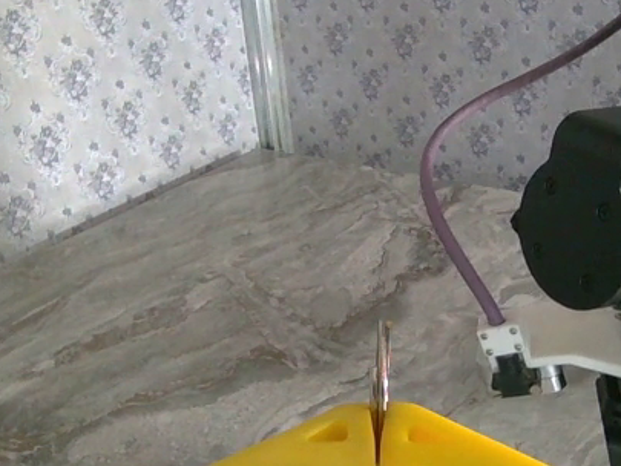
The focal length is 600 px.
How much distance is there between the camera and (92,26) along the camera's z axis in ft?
2.431

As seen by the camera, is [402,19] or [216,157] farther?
[216,157]

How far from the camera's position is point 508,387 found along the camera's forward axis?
0.938 feet

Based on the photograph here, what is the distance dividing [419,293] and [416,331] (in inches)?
2.24

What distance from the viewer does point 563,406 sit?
1.323ft

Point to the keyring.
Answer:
[381, 383]

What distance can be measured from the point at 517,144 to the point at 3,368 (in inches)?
24.97

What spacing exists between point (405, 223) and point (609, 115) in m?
0.474

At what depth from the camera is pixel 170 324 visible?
1.788 feet

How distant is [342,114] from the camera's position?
36.99 inches

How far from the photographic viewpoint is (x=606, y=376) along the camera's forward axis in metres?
0.273

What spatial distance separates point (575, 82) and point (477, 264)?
29.8 cm

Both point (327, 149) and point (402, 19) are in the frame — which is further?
point (327, 149)

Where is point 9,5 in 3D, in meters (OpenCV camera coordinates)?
(-0.319, -0.243, 0.661)

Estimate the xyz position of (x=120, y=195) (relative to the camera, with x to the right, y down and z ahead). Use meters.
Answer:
(-0.249, -0.050, 0.818)

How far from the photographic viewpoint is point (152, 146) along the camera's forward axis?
845 millimetres

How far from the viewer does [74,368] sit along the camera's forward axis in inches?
19.81

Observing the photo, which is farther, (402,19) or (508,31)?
(402,19)
